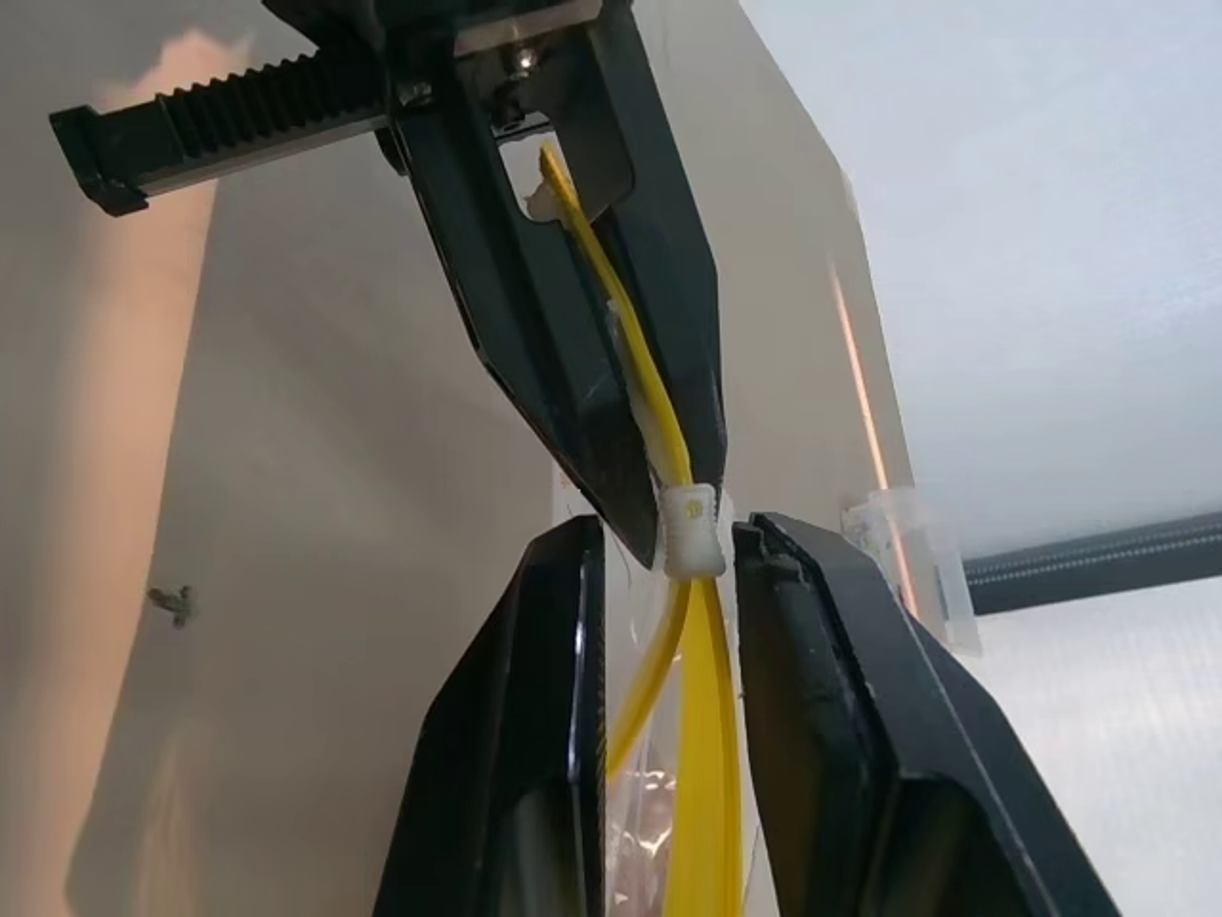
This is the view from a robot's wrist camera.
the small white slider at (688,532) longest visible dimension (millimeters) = 12
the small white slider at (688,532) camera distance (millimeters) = 97
